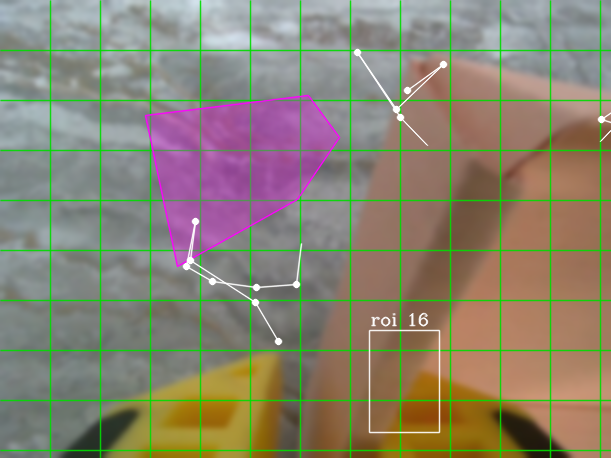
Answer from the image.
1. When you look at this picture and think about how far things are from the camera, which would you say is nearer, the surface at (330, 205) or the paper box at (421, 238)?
the paper box at (421, 238)
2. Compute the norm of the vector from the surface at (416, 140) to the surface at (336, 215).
10 cm
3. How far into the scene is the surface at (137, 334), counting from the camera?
12 cm
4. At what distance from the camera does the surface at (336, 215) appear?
16 cm
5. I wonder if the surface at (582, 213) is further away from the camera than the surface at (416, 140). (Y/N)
Y
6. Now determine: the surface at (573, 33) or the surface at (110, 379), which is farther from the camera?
the surface at (573, 33)
